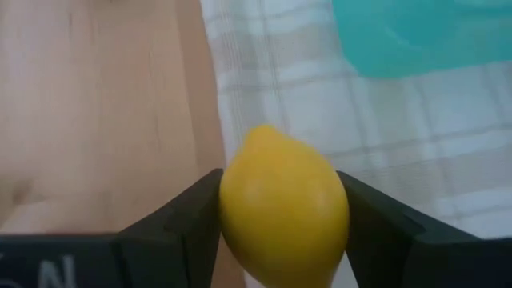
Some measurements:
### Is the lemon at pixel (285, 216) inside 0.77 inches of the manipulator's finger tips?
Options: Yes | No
No

